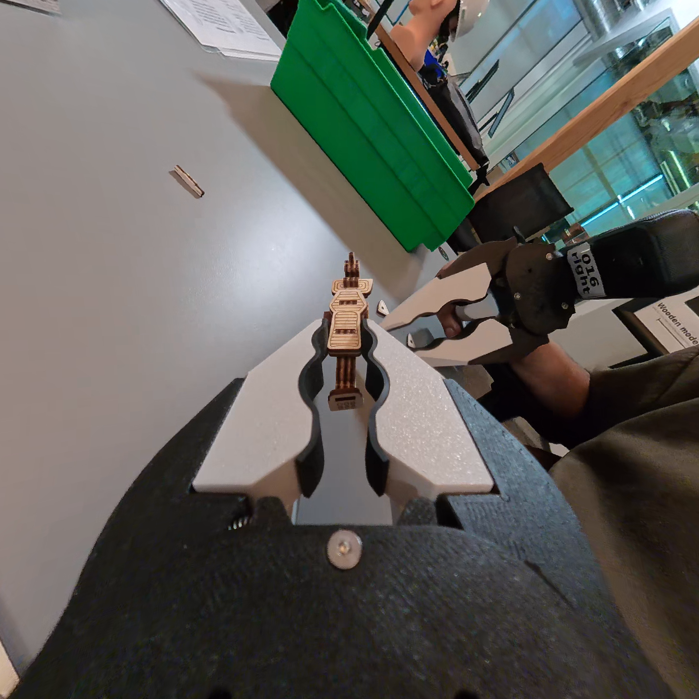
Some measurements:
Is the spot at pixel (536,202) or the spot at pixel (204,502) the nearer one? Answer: spot at pixel (204,502)
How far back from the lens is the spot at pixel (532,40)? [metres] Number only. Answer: 4.563
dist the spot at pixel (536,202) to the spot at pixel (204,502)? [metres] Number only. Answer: 2.582
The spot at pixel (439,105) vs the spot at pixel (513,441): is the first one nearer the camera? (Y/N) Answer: N
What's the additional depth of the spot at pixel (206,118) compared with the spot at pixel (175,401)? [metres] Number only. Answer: 0.110
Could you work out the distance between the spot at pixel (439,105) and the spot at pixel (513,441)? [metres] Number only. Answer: 1.749
